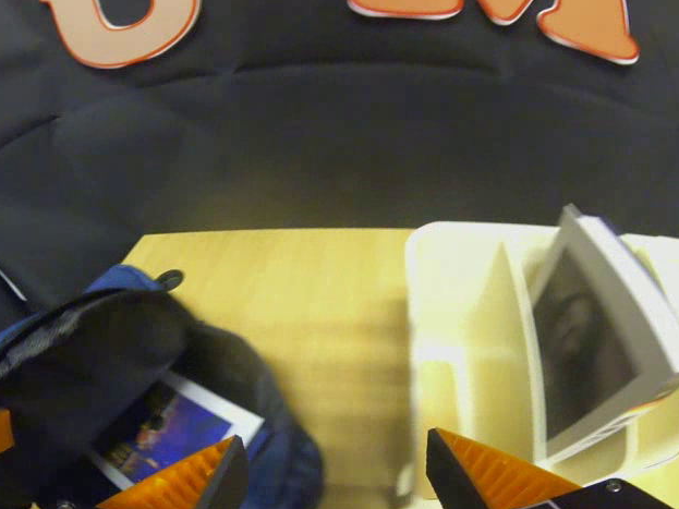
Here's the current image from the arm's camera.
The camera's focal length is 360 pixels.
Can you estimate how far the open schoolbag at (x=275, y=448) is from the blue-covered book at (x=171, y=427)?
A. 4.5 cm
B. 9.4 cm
B
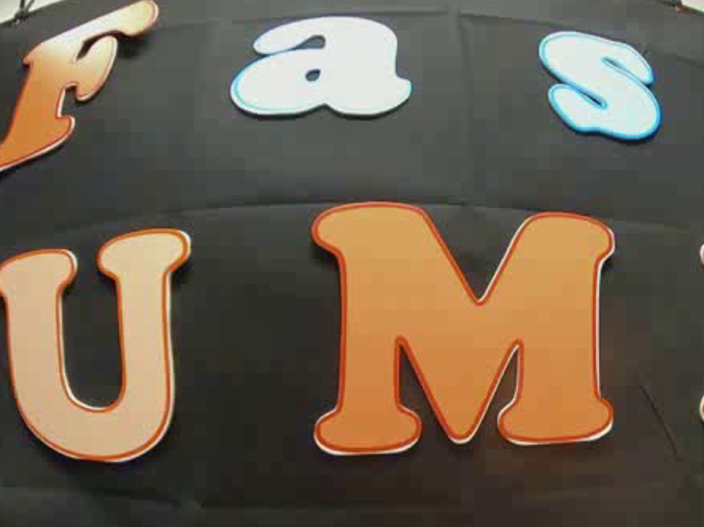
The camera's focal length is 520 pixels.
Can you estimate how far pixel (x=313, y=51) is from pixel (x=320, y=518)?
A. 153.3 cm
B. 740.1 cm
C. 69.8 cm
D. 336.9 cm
C
